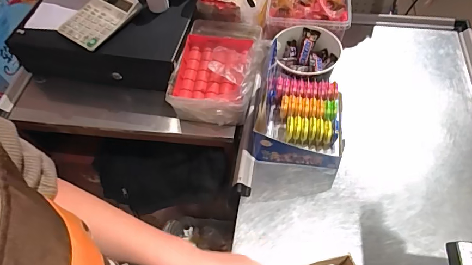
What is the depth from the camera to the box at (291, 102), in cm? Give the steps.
Opposite edges: (275, 37), (275, 163)
Actual span across the view ~ 25.9 cm
Span in the image = 163 - 37 = 126 px
Focal length ~ 360 px
Distance = focal length * actual span / span in the image = 360 * 25.9 / 126 = 74.0 cm
